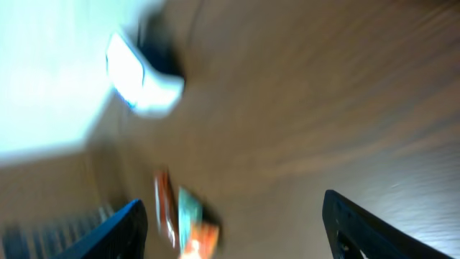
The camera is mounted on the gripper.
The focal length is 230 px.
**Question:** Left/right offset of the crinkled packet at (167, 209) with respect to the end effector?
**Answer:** left by 4.9 inches

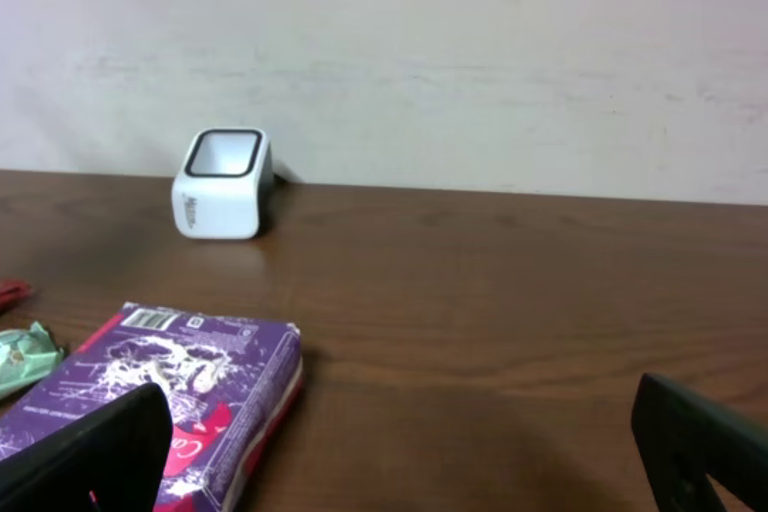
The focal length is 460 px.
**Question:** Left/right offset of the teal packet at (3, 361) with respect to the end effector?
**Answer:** left by 9.8 inches

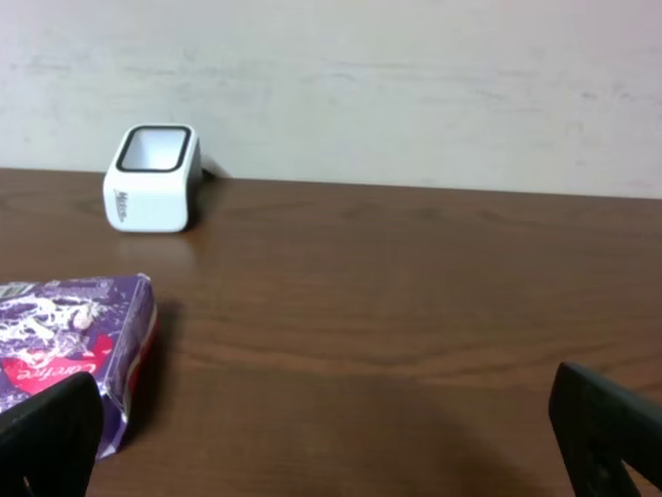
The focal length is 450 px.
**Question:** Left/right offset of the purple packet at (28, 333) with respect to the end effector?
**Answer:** left by 6.8 inches

